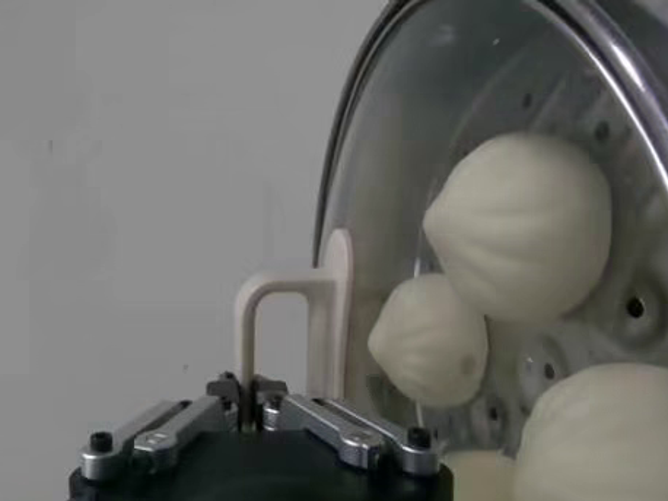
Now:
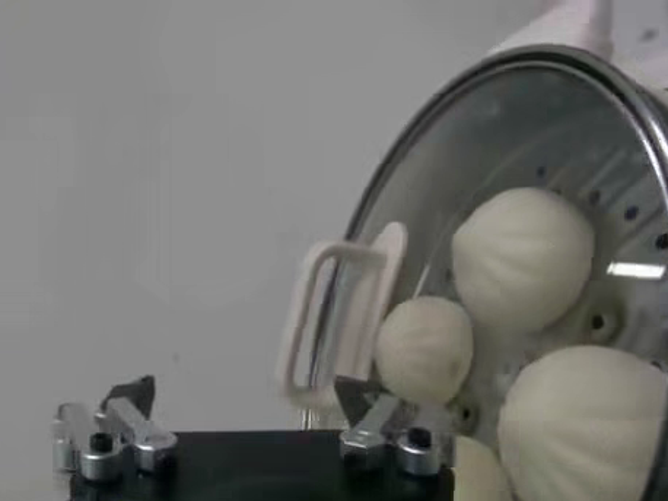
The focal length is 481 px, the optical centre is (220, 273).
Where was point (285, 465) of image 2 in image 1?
on the gripper
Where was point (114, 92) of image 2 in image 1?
[44, 84]
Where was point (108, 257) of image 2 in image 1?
[86, 264]
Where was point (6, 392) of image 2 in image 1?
[23, 420]
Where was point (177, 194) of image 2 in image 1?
[141, 180]
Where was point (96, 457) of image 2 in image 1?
on the gripper
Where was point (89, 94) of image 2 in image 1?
[19, 93]
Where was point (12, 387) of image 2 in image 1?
[28, 415]
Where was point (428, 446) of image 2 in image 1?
on the gripper
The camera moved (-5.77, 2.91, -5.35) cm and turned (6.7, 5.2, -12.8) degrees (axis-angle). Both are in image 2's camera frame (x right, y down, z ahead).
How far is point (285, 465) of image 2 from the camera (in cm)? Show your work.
Match in image 1: it moves with the camera, so can't triangulate
Depth by eye ≈ 15.5 cm
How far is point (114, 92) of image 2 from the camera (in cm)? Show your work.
Match in image 1: (44, 84)
Lens distortion: small
Without the rotation = (44, 84) rotated by (-6.7, -5.2, 12.8) degrees = (42, 103)
Parallax in x = 42 − 114 = -72 px
Pixels from centre = 42 − 220 = -178 px
Depth = (focal length × move right − pixels from centre × move ahead) ÷ parallax = (481 × (-5.77) − (-178) × (-5.35)) ÷ (-72) = (-2775.37 − 952.3) ÷ (-72) = -3727.67 ÷ (-72) = 51.8 cm
